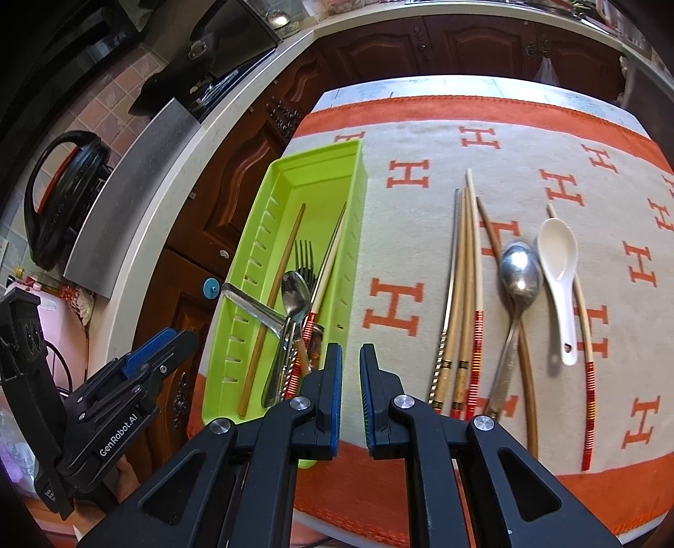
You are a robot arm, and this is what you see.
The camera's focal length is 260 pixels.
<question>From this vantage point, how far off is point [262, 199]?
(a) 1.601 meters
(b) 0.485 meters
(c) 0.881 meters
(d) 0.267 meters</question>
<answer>d</answer>
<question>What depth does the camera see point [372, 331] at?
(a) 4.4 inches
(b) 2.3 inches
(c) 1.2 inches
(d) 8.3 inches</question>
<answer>d</answer>
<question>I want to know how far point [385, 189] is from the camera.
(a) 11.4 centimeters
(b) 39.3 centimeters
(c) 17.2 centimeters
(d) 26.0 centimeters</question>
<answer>d</answer>
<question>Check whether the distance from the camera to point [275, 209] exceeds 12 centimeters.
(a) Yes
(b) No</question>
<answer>a</answer>
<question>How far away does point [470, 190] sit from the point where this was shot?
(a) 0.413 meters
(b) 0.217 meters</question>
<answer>b</answer>
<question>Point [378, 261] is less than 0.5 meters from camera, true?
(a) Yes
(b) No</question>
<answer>a</answer>
